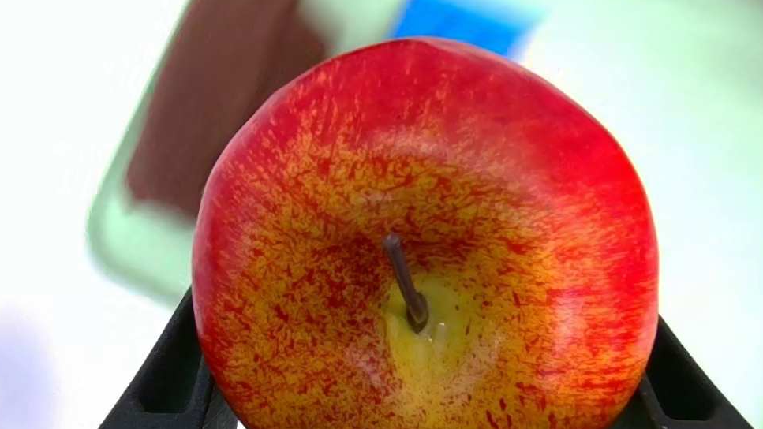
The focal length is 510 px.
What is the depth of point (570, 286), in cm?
6.8
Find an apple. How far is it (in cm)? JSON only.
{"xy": [424, 202], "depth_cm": 6.9}
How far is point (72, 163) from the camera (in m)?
0.31
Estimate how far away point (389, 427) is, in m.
0.07
